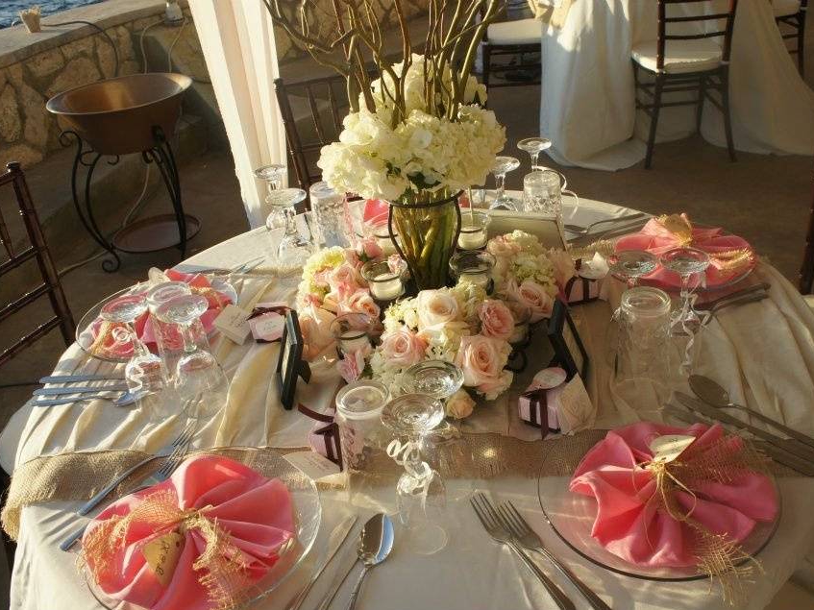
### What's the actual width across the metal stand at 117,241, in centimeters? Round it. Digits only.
40

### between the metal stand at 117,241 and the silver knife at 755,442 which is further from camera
metal stand

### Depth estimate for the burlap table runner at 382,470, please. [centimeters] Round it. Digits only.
162

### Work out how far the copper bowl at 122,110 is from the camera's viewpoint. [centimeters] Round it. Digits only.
329

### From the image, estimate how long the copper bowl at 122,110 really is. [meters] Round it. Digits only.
0.41

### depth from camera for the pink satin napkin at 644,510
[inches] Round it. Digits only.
57

